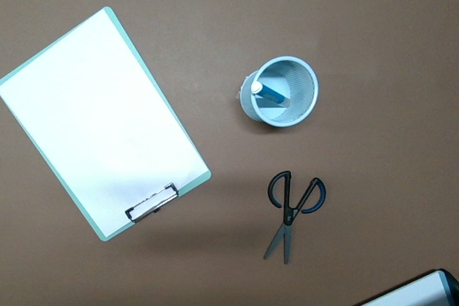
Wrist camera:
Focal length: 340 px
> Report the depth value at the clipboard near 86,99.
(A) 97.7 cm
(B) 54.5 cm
B
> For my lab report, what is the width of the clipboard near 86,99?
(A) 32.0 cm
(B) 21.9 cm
B
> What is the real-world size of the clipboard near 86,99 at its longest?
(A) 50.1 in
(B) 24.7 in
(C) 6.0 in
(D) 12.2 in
D
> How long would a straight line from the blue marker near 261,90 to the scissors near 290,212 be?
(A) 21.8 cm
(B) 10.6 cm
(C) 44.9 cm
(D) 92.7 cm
A
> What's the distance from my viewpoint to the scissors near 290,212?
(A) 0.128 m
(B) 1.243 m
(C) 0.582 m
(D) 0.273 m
C
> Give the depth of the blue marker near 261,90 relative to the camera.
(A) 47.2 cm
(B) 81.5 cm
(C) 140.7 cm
A
